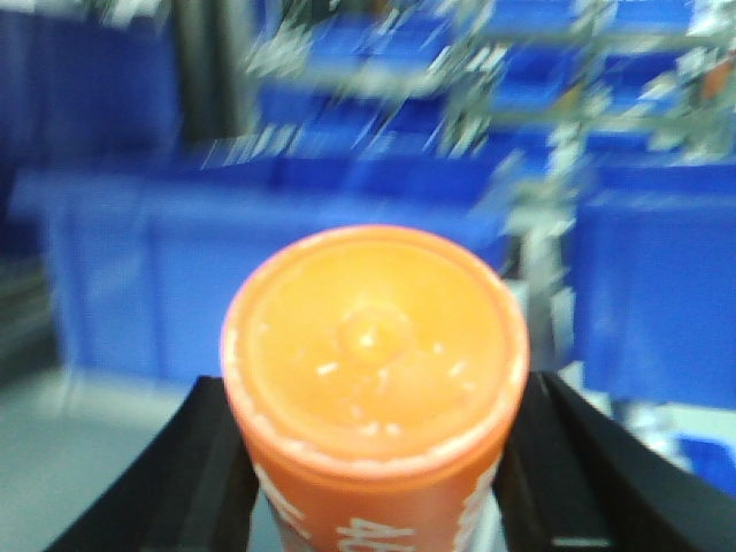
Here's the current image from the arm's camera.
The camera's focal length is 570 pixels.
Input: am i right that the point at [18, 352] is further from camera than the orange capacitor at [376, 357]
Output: yes
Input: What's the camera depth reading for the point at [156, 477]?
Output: The camera is separated from the point at [156, 477] by 8.2 centimetres.
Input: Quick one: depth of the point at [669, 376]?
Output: From where the picture was taken, the point at [669, 376] is about 44.0 centimetres away.
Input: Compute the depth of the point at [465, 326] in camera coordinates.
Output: Measured from the camera, the point at [465, 326] is 8.6 centimetres away.
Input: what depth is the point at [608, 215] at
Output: Looking through the camera, the point at [608, 215] is about 42.3 centimetres away.
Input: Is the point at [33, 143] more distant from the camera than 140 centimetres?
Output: no
